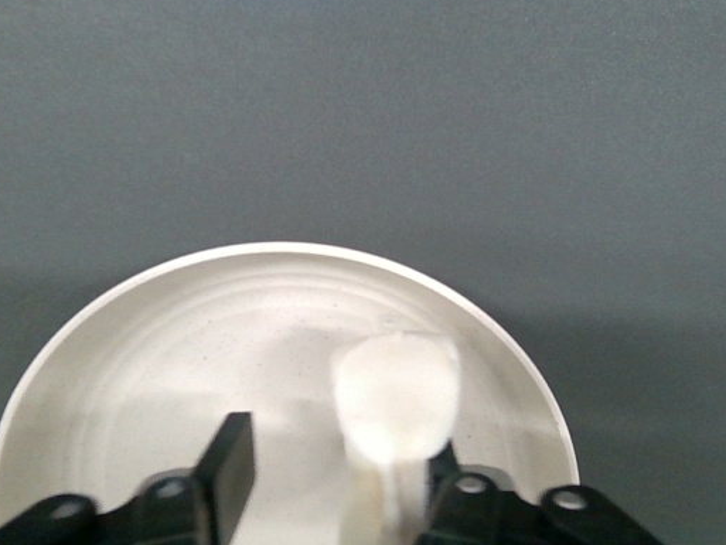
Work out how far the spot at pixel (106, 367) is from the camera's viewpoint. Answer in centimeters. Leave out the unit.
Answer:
19.2
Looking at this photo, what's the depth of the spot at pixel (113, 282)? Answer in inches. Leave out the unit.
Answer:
7.9
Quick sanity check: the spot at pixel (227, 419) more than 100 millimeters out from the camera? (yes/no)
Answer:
yes
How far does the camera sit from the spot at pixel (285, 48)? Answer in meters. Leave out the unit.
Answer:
0.184
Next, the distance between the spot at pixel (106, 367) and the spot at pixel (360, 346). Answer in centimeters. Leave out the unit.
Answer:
9.4
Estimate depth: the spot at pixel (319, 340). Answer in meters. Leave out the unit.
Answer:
0.202
